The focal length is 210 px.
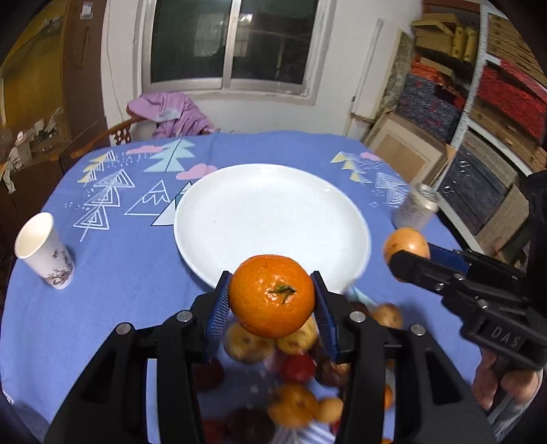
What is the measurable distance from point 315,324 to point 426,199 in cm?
27.9

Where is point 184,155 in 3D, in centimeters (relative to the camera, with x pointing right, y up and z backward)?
(-18.5, 14.8, -40.7)

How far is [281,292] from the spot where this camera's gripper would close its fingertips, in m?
0.04

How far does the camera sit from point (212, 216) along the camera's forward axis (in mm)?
291

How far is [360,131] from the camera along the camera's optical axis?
140.5 cm

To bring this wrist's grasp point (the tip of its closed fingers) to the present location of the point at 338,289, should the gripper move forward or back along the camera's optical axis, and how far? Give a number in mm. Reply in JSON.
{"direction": "forward", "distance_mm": 72}

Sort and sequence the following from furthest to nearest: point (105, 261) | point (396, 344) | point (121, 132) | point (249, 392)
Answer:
point (121, 132)
point (105, 261)
point (249, 392)
point (396, 344)

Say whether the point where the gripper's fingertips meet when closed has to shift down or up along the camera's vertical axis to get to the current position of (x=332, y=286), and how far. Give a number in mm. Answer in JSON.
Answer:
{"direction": "down", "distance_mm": 32}

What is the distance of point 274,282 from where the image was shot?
0.10 meters

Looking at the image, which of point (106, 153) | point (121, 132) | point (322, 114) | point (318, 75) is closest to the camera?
point (106, 153)

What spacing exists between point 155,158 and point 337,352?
468 millimetres

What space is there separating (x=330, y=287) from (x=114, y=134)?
1123 millimetres

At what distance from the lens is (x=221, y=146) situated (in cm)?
45.1

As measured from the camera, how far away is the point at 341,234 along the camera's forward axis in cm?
29.9

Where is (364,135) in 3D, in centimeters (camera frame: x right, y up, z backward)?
(74.1, 70.6, -143.6)

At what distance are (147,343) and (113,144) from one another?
1.51m

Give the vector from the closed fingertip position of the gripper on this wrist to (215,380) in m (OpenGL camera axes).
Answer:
(-0.046, -0.094, -0.005)

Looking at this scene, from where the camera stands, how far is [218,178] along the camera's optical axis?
1.059ft

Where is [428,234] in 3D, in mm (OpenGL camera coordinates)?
(330, -20, -348)

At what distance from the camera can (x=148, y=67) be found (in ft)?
2.91

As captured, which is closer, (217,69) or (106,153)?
(106,153)

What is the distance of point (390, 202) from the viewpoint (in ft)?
1.34

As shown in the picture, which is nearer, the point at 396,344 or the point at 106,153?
the point at 396,344

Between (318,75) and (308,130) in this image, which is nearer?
(318,75)

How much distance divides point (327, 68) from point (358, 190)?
3.787 feet

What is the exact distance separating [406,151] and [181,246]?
1370 mm

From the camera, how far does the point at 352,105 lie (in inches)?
49.70
